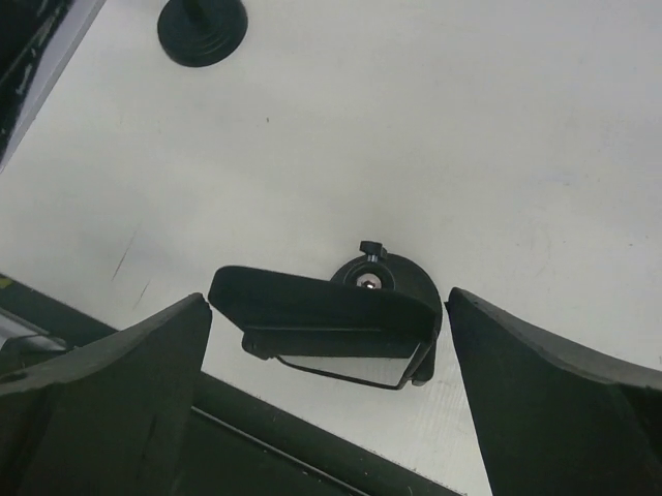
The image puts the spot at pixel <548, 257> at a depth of 37.3 cm.
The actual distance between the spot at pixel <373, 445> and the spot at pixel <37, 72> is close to 34.6 cm.
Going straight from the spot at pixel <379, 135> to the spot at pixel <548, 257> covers 20.6 cm.
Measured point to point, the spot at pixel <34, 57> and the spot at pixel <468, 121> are 38.4 cm apart.
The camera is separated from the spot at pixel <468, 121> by 41.8 cm.
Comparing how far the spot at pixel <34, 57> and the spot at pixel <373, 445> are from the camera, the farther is the spot at pixel <373, 445>.
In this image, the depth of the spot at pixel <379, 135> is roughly 42.7 cm.
